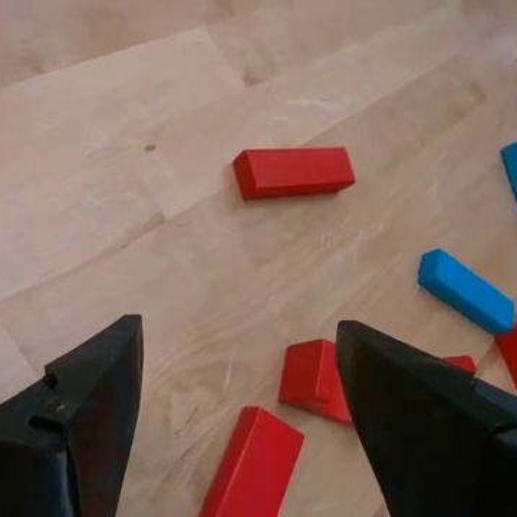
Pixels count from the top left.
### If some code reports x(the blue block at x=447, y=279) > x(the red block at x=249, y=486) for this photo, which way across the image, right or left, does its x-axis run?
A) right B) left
A

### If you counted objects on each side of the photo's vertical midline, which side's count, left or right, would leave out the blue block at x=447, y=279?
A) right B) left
B

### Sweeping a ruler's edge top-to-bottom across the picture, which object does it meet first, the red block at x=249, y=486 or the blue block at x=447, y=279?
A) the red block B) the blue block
B

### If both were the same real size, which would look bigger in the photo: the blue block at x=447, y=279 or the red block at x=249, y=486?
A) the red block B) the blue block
A

